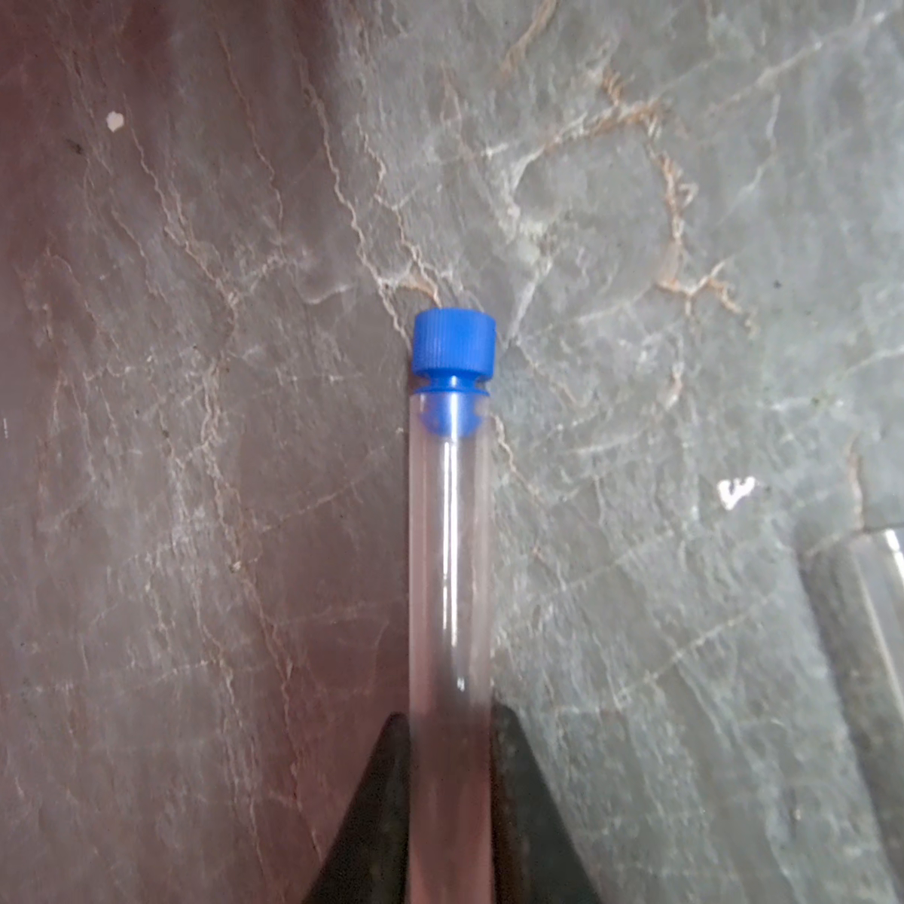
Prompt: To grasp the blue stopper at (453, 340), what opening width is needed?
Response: about 0.6 inches

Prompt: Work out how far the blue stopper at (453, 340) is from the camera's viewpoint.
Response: about 3.7 inches

